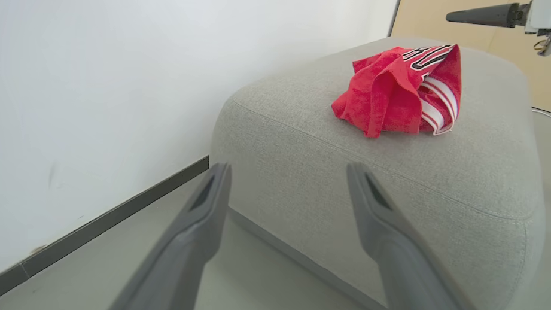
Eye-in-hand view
depth check: the point at (398, 18) vs the point at (515, 253), which is farther -> The point at (398, 18).
the depth at the grey seat located at (391, 179)? -> ~390 millimetres.
Checking: how far is the grey seat located at (391, 179) from the point at (179, 108)? -> ~520 millimetres.
Determine whether the point at (486, 37) is positioned farther from the camera than the point at (26, 245). Write 1 for yes and 0 for no. -> 1
Pick the farther one: the point at (370, 11) or the point at (179, 108). -> The point at (370, 11).
Determine the distance from the point at (104, 109) to the point at (26, 245). -> ~282 millimetres.
